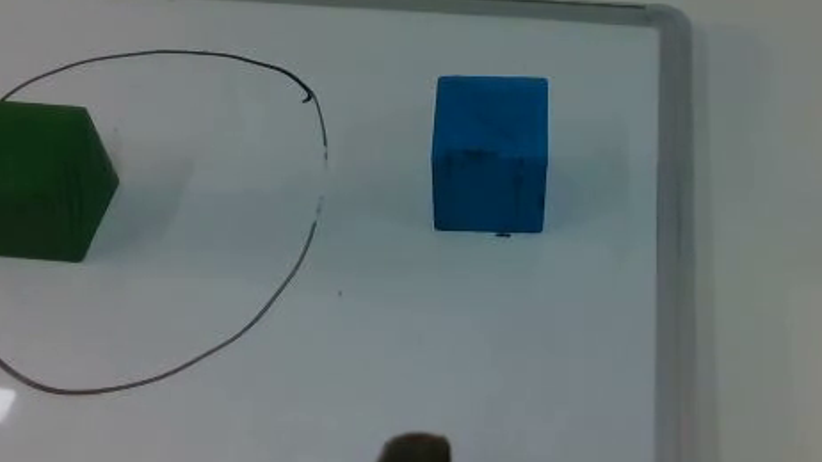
The depth at the blue cube at (x=491, y=118) is 47 centimeters.
Edge to edge, the blue cube at (x=491, y=118) spans 5 centimeters.
From where the picture was taken, the green cube at (x=25, y=180) is about 45 centimeters away.
The object referred to as the blue cube at (x=491, y=118) is roughly 7 centimeters long.
